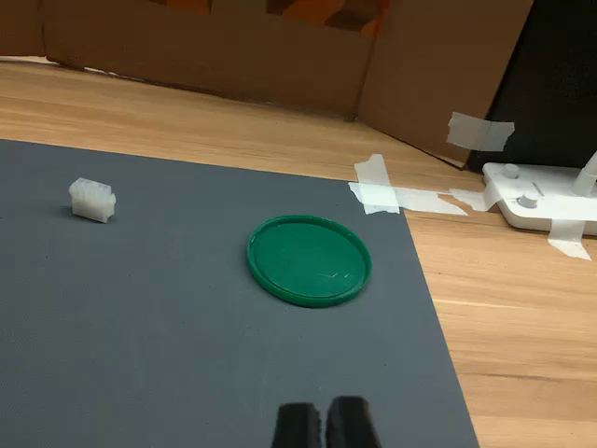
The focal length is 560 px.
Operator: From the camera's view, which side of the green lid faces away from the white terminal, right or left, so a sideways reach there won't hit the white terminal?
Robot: Right
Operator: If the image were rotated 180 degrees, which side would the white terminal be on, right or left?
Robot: Right
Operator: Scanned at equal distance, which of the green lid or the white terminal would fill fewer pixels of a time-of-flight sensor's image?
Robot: The white terminal
